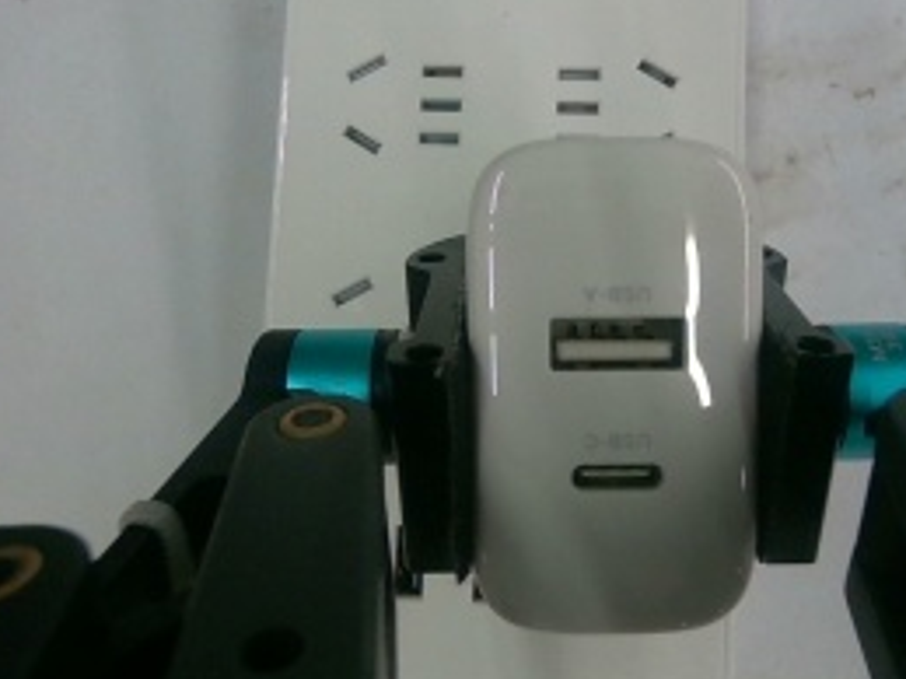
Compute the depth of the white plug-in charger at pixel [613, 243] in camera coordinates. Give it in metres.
0.090 metres.
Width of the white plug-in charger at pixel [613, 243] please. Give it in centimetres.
3.3 centimetres.
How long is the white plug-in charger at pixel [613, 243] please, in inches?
2.3 inches.
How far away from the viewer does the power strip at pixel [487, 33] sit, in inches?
5.5 inches.
